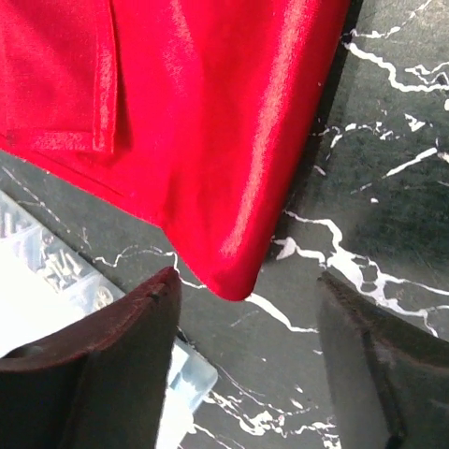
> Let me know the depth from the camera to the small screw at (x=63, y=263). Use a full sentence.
The small screw at (x=63, y=263) is at a depth of 9.7 inches.
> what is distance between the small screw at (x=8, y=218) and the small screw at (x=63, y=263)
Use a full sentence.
A string stretched from the small screw at (x=8, y=218) to the small screw at (x=63, y=263) would measure 1.8 inches.
